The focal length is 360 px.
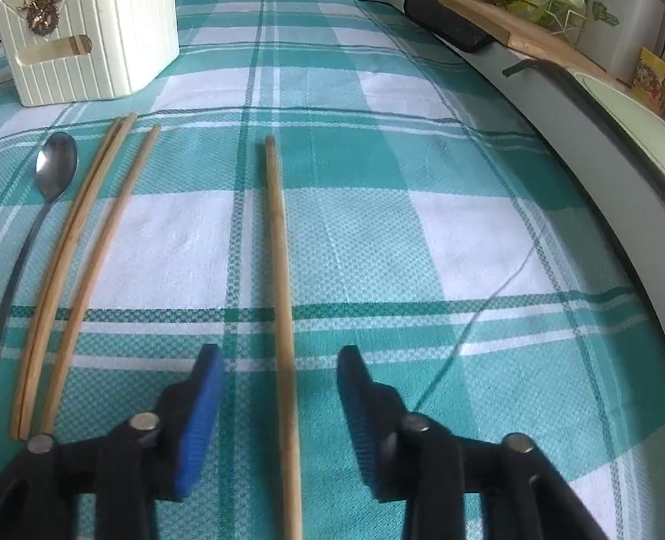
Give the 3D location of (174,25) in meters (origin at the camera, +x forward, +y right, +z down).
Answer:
(0.276, -0.151, -0.251)

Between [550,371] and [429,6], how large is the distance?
0.515 metres

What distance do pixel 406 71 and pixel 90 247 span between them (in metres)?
0.337

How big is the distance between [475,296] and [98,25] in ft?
1.058

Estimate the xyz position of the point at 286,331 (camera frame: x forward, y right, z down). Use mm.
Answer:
(142, -18, 25)

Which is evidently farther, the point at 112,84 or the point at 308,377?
the point at 112,84

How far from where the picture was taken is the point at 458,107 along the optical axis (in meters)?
0.300

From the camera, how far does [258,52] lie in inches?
12.78

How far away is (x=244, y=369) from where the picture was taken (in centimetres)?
13.2

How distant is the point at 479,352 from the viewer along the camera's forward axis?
0.151 metres

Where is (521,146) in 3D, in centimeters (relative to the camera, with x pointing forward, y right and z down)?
(27.6, 17.3, -10.6)

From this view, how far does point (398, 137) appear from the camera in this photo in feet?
0.808

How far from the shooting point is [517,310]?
0.167m

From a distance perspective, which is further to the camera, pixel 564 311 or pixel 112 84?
pixel 112 84

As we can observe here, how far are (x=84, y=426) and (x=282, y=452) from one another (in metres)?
0.077

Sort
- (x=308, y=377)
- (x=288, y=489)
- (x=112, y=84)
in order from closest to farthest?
(x=288, y=489), (x=308, y=377), (x=112, y=84)

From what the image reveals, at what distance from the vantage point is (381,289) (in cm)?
16.4

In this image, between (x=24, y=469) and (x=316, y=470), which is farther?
(x=316, y=470)

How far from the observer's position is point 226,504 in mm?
99

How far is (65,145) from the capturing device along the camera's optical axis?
16.9 centimetres

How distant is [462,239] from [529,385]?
0.088 m

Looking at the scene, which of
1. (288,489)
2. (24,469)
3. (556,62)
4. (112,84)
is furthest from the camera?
(556,62)

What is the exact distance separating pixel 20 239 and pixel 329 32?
16.74 inches
